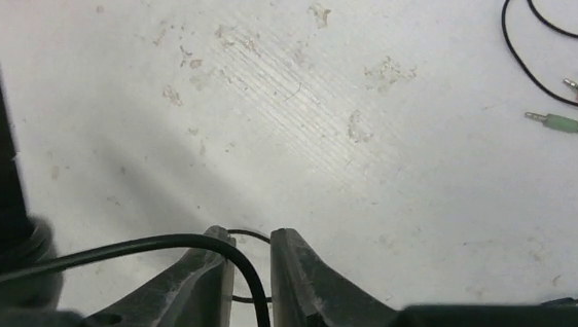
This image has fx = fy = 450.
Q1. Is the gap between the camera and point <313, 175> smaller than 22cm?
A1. No

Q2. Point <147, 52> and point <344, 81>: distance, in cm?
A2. 16.3

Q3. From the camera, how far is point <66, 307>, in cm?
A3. 36.6

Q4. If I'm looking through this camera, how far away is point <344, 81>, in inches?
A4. 13.7

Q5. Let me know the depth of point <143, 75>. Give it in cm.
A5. 36.7

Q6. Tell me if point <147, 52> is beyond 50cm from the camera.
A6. No

